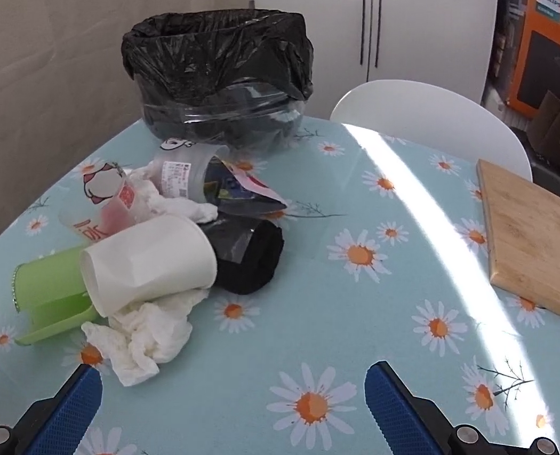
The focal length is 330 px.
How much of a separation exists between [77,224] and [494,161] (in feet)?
1.993

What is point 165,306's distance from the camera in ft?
0.766

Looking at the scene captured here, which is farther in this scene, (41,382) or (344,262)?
(344,262)

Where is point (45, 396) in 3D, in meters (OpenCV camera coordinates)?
(-0.191, 0.135, 0.192)

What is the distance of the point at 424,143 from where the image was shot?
545 millimetres

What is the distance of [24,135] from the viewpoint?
508mm

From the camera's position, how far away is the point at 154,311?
0.217 meters

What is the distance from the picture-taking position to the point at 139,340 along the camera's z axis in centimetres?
20.8

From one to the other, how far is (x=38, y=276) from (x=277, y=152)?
33.8cm

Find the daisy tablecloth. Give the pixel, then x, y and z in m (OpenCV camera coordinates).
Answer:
[338,294], at (0.052, 0.057, 0.281)

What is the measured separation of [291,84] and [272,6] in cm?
116.2

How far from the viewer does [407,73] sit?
1194 mm

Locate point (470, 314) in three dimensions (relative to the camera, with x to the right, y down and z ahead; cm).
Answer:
(18.4, 7.4, 26.7)

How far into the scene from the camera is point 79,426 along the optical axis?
0.237 ft

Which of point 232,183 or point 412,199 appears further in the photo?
point 412,199

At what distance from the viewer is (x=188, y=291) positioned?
25.5 centimetres

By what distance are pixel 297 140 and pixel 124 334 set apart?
1.202 feet

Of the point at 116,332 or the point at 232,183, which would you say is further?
the point at 232,183
